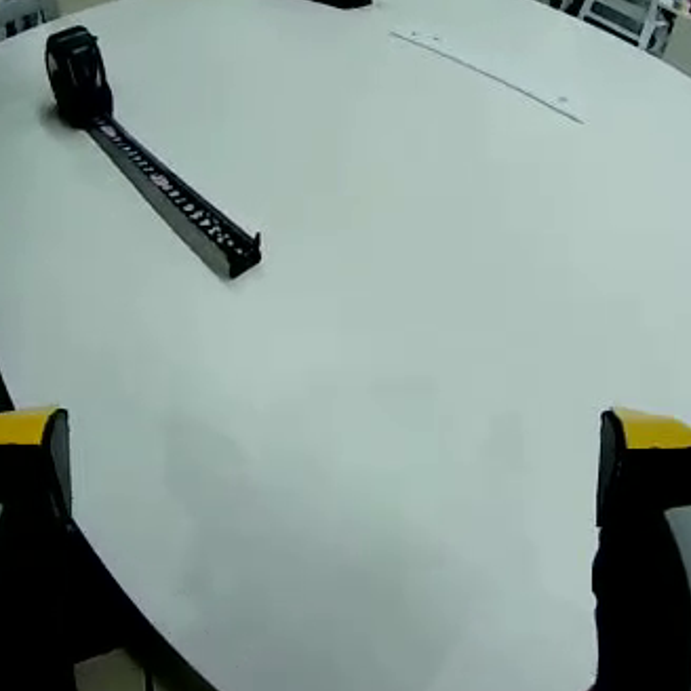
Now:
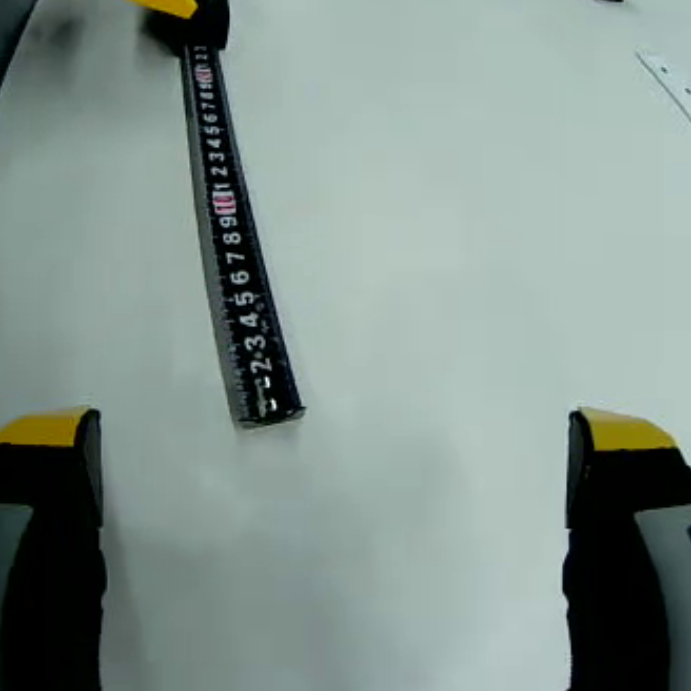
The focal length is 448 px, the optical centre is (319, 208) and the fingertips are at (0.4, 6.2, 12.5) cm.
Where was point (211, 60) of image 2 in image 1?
[110, 123]
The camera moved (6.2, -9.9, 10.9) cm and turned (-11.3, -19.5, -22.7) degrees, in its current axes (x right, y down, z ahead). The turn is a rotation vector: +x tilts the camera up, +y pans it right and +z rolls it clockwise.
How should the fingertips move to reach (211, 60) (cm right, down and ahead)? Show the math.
Same point in image 1: (110, 123)
Lens distortion: too large to triangulate
Depth ≈ 26.5 cm
Right of the camera ≈ -6.8 cm
Down from the camera ≈ -9.3 cm
Offset = (right, down, depth) − fingertips = (-6.8, -9.3, 26.5) − (0.4, 6.2, 12.5) = (-7.2, -15.5, 14.0) cm
Is that point where the fingertips would close? no
